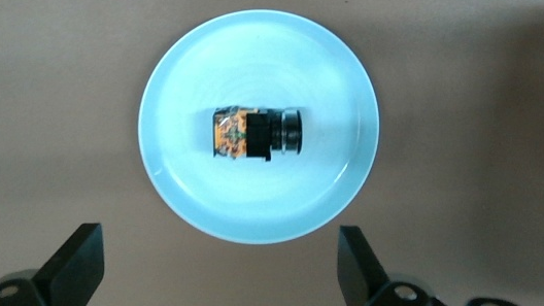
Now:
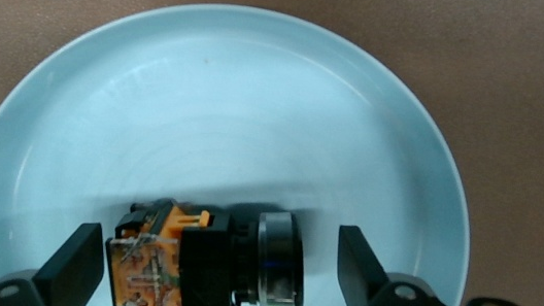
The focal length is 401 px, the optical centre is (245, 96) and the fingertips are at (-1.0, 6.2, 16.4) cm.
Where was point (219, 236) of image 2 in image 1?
[264, 115]
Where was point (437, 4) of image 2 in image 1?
[368, 14]
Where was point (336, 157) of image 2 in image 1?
[317, 85]
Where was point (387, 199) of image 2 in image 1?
[342, 106]
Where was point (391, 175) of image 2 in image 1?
[344, 94]
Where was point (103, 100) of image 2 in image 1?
[205, 55]
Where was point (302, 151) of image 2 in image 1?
[301, 82]
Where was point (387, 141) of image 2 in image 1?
[342, 77]
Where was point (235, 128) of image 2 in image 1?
[269, 70]
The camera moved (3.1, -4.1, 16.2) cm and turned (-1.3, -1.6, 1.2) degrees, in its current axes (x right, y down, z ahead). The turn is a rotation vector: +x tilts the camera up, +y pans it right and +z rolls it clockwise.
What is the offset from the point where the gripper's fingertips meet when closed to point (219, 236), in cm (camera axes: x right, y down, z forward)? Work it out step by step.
In image 1: (264, 115)
Lens distortion: small
With the camera's turn undone = (264, 115) rotated by (1.3, 1.6, -1.2) degrees = (276, 105)
Shift in y = 105 − 236 = -131 px
Pixels from centre = 105 − 96 = 9 px
Depth = (focal length × move down − pixels from centre × move ahead) ÷ shift = (401 × (-4.1) − 9 × 16.2) ÷ (-131) = (-1644.1 − 145.8) ÷ (-131) = -1789.9 ÷ (-131) = 13.7 cm
Right of the camera = (x − centre x) × depth ÷ focal length = (219 − 245) × 13.7 ÷ 401 = -0.9 cm
Down from the camera = (y − centre y) × depth ÷ focal length = (236 − 96) × 13.7 ÷ 401 = 4.8 cm
Offset = (right, down, depth) − fingertips = (-0.9, 4.8, 13.7) − (-1.0, 6.2, 16.4) = (0.1, -1.4, -2.7) cm
Between the fingers? maybe
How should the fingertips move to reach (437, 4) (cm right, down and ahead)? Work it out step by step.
In image 1: (368, 14)
Lens distortion: small
With the camera's turn undone = (368, 14) rotated by (1.3, 1.6, -1.2) degrees = (379, 1)
Shift in x = 379 − 437 = -58 px
Pixels from centre = 379 − 245 = 134 px
Depth = (focal length × move right − pixels from centre × move ahead) ÷ shift = (401 × 3.1 − 134 × 16.2) ÷ (-58) = (1243.1 − 2170.8) ÷ (-58) = -927.7 ÷ (-58) = 16.0 cm
Right of the camera = (x − centre x) × depth ÷ focal length = (437 − 245) × 16.0 ÷ 401 = 7.7 cm
Down from the camera = (y − centre y) × depth ÷ focal length = (4 − 96) × 16.0 ÷ 401 = -3.7 cm
Offset = (right, down, depth) − fingertips = (7.7, -3.7, 16.0) − (-1.0, 6.2, 16.4) = (8.7, -9.9, -0.4) cm
Between the fingers? no
